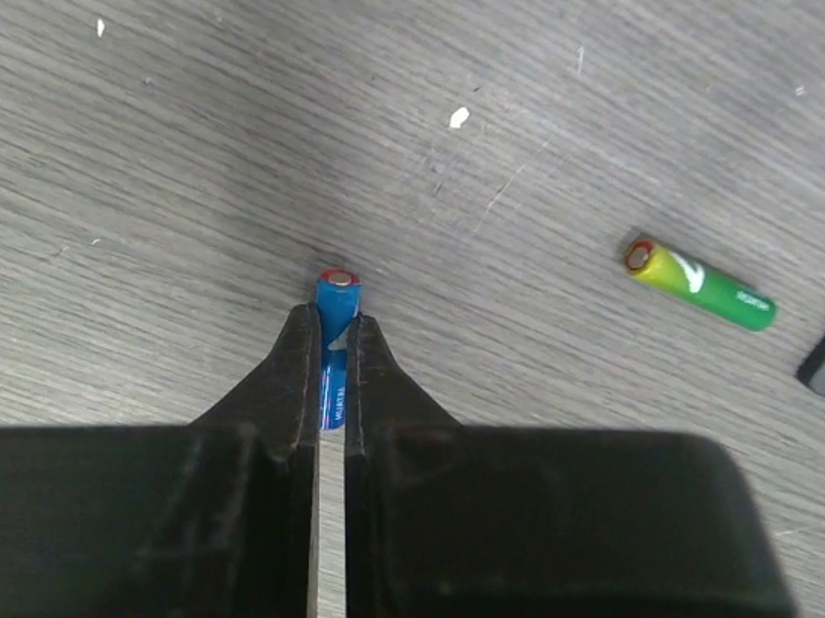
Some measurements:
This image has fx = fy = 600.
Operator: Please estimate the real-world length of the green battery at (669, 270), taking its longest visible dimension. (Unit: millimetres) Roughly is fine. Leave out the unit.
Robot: 44
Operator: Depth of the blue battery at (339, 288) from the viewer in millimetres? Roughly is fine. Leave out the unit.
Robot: 138
